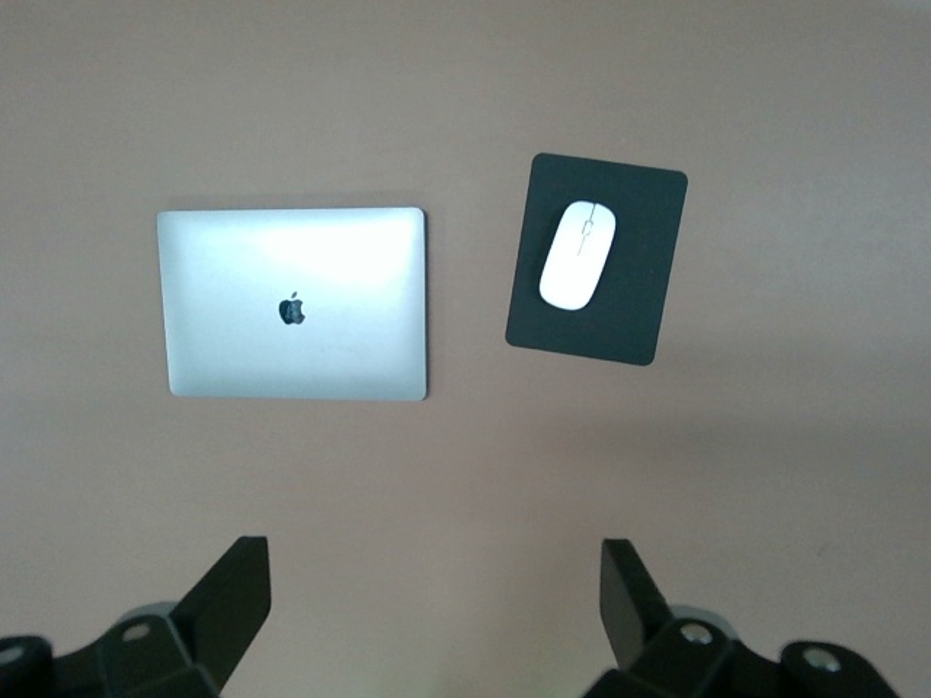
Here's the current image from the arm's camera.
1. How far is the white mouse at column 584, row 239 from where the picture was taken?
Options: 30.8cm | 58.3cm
58.3cm
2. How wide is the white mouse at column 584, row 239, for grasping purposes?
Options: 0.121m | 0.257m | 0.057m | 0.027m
0.057m
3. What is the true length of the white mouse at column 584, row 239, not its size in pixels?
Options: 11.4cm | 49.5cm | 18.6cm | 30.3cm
11.4cm
